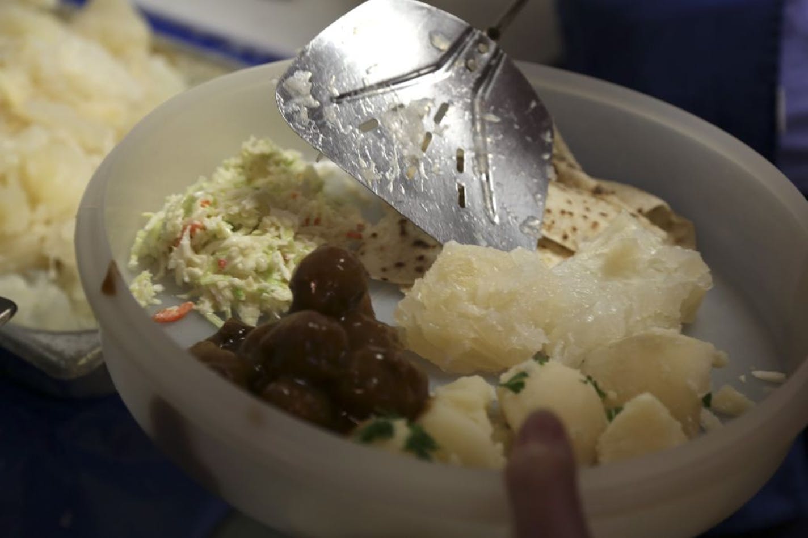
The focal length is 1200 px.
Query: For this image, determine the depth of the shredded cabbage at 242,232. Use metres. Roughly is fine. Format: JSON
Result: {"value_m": 0.44}
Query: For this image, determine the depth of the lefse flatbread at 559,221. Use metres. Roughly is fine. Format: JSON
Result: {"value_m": 0.46}
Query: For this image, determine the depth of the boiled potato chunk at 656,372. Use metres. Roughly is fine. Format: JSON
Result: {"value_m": 0.37}
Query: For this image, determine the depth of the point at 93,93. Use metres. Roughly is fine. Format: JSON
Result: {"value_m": 0.57}
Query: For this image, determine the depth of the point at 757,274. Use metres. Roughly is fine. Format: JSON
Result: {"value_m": 0.45}
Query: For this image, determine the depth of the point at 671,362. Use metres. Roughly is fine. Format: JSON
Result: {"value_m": 0.37}
